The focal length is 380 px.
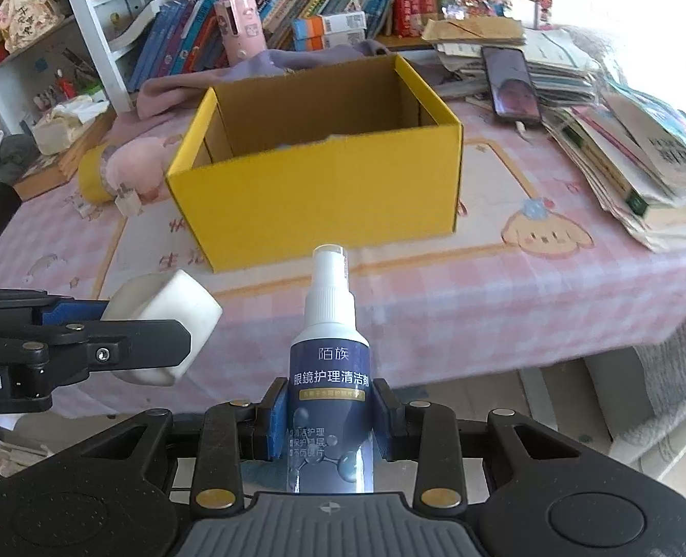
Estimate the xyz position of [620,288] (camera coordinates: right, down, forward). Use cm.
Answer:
(29.3, 0.7, 32.8)

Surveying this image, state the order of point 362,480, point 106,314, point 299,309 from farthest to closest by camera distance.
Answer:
point 299,309 > point 106,314 > point 362,480

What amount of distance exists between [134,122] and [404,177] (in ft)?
1.985

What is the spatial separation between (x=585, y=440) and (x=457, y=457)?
42.55 inches

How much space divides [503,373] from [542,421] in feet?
0.614

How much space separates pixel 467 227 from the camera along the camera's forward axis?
0.368 m

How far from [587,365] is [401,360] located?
88.0 centimetres

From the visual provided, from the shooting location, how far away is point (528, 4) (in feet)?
2.035

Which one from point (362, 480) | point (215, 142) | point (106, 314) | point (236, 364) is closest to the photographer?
point (362, 480)

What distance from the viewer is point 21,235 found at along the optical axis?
49.7 cm

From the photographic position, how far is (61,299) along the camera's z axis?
0.477ft

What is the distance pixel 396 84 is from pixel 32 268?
0.567 m

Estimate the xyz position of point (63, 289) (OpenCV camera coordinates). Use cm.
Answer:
(-34.4, 1.0, 38.4)

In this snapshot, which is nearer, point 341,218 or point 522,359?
point 341,218

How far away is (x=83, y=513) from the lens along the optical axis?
42mm

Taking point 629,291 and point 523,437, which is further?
point 629,291

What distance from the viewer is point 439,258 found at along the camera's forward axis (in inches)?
13.58

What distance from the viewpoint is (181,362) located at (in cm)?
12.8

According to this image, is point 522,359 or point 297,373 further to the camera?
point 522,359

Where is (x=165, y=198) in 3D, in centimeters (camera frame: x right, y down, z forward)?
(-23.8, -10.9, 47.0)

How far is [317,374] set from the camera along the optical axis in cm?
12.8

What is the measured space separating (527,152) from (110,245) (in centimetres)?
55.4

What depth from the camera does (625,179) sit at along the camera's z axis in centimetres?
34.4
